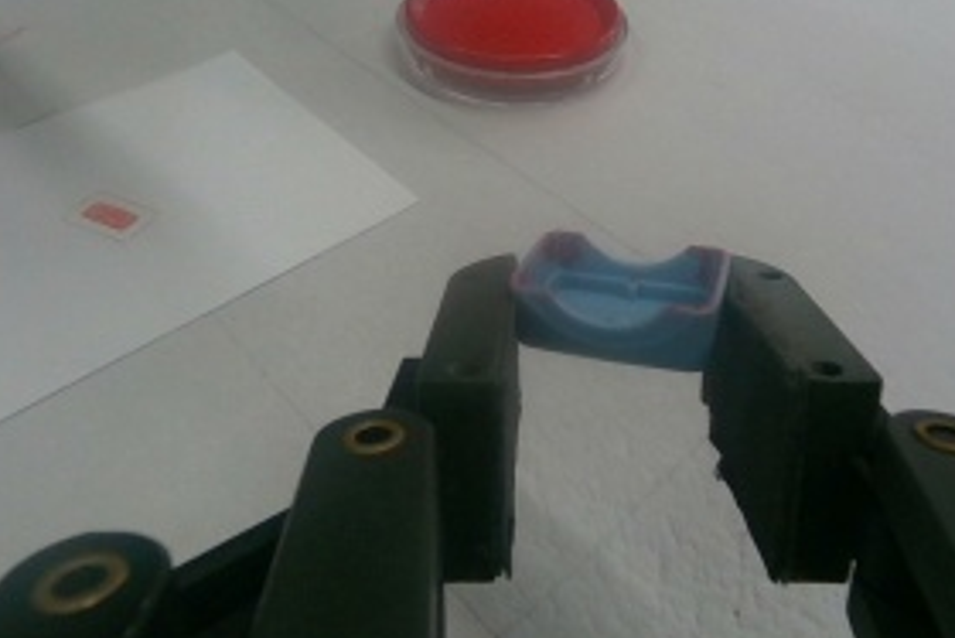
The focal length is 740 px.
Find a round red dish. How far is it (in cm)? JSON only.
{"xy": [509, 29], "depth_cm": 25.1}
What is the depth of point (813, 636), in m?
0.13
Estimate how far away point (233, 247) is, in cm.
18.8
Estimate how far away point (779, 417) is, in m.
0.07
